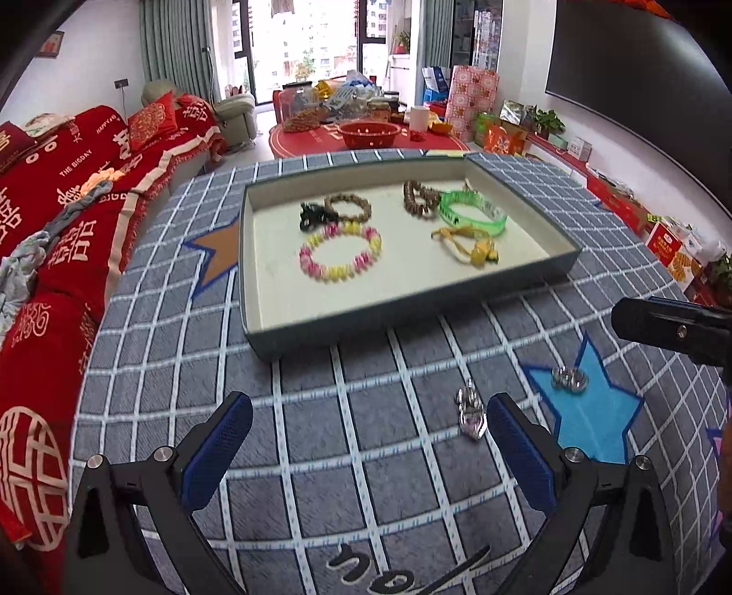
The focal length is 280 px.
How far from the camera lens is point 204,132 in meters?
1.385

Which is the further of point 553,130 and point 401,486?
point 553,130

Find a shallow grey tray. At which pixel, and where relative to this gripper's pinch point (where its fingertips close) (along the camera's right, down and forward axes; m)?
(403,316), offset (0.022, -0.033, 0.051)

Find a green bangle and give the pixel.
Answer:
[474, 213]

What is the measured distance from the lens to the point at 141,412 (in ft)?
0.472

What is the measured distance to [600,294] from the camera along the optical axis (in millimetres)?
218

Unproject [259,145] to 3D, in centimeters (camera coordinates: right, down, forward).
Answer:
(-99.2, -151.4, 208.1)

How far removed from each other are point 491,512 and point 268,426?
136 mm

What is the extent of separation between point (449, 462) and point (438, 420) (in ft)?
0.085

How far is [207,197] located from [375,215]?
0.826ft

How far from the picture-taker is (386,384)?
16.6cm

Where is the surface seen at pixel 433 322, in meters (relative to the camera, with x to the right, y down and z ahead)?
(0.045, 0.007, 0.195)

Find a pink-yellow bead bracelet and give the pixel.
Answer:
(341, 256)

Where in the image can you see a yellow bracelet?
[471,243]

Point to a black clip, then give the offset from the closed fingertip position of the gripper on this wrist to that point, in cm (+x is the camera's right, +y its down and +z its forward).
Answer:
(311, 215), offset (-5.4, -12.7, 12.1)

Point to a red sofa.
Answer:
(80,242)

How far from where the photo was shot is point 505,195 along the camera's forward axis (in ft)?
0.947

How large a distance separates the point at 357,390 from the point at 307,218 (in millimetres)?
170

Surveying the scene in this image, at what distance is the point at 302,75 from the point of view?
311.3cm

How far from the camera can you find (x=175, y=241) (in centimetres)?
26.5

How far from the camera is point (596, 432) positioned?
13.6 cm

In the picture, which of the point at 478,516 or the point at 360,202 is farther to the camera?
the point at 360,202

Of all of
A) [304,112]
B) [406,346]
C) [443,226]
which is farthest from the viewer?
[304,112]
